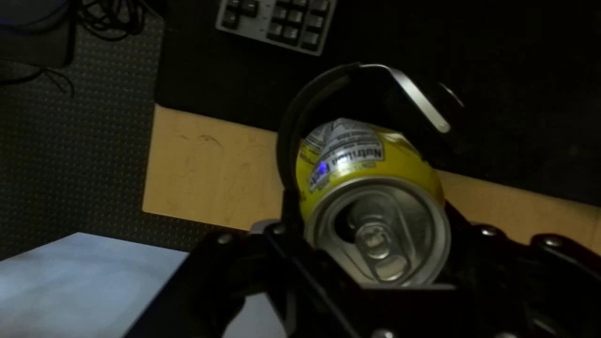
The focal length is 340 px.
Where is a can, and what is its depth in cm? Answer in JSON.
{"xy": [374, 217], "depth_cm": 14.1}
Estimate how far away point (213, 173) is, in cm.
44.1
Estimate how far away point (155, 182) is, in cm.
44.4
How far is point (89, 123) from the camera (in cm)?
116.5
